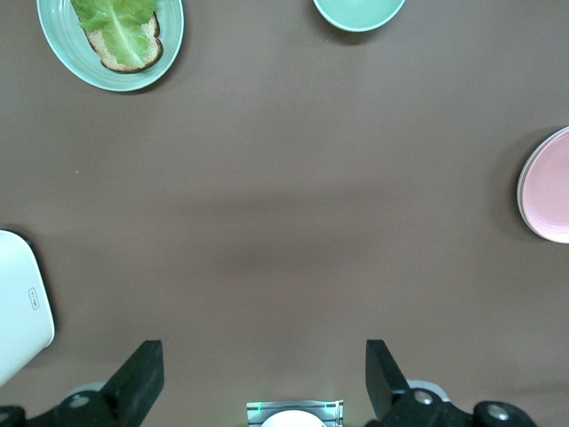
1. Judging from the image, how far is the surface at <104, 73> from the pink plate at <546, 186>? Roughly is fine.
around 0.72 m
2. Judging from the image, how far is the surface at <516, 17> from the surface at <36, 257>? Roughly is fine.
around 0.86 m
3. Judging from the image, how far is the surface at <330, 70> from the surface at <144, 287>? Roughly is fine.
around 0.48 m
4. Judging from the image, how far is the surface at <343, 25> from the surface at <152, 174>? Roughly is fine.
around 0.37 m
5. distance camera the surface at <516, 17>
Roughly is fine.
around 0.50 m
